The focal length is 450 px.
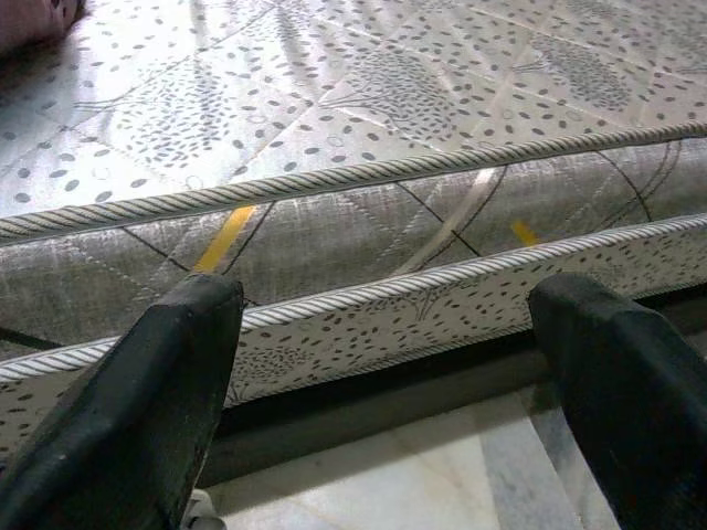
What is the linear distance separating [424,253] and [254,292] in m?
0.101

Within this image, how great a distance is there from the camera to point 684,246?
370 millimetres

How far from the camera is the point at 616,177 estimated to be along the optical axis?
11.56 inches

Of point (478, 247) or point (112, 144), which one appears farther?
point (478, 247)

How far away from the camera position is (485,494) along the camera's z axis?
21.75 inches

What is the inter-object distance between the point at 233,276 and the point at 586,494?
570 mm

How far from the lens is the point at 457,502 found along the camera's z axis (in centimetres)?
54.3

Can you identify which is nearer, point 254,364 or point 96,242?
point 96,242

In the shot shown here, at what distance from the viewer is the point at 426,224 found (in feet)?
0.847

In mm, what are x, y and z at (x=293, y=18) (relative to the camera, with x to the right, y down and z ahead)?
(-45, -179, 333)

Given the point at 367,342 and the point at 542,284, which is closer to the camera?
the point at 542,284

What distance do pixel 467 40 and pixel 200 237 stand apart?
10.06 inches

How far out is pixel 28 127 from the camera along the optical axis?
23.3 cm

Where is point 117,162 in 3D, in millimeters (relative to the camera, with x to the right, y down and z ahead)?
(-119, -49, 225)

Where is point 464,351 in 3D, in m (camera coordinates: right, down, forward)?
(0.102, 0.085, 0.415)

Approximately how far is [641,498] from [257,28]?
0.340 meters

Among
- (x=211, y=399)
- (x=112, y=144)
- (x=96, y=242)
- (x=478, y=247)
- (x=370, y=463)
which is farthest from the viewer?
(x=370, y=463)

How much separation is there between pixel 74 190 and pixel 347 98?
159mm

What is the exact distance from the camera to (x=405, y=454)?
22.32 inches

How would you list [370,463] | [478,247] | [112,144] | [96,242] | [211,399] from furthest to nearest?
[370,463] → [478,247] → [112,144] → [96,242] → [211,399]

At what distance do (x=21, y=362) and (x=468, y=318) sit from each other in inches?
11.03

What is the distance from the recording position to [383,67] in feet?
0.999

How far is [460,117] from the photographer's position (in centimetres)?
28.1
